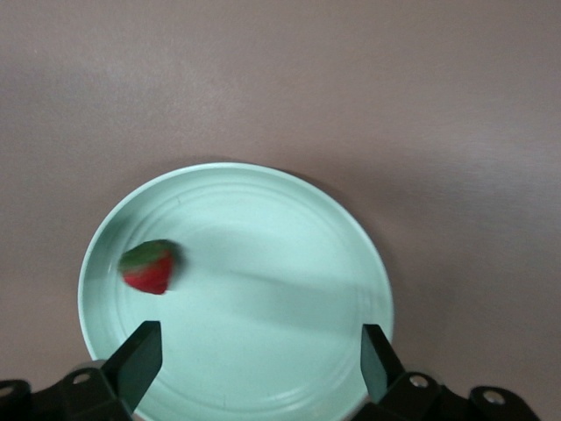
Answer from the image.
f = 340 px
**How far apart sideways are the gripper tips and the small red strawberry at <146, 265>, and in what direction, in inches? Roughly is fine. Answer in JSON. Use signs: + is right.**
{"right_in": -3}

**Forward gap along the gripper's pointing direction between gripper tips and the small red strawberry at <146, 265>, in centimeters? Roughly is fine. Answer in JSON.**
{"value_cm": 5}

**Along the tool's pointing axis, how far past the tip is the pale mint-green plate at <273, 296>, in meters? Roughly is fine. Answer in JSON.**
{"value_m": 0.07}

